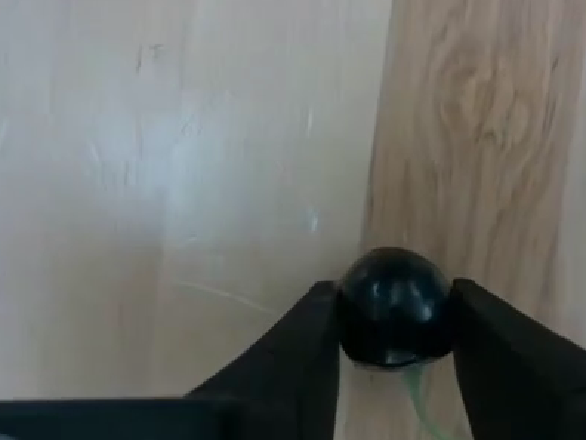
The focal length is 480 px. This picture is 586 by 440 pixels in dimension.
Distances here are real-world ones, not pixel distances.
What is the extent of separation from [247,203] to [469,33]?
0.062 meters

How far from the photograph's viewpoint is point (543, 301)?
0.354ft

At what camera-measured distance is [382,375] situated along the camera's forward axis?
10.9cm

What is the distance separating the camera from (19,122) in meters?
0.105

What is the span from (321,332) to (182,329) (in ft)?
0.137

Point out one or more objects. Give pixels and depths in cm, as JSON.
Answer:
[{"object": "small dark round berry", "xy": [392, 304], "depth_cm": 9.2}]

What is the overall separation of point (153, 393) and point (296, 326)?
4.7cm

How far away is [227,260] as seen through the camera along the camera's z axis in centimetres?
10.7

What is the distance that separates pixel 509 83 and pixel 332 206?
4.9cm

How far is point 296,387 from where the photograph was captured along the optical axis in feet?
0.200

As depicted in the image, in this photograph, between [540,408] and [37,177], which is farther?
[37,177]

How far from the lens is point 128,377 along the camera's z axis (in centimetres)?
10.9

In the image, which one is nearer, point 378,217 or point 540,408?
point 540,408

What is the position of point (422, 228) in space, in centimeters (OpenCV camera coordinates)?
(3.0, 0.2, 10.7)

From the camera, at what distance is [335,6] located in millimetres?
103

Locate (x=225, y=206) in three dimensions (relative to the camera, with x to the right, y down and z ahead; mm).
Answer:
(-14, -3, 106)

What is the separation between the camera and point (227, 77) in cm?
10.4
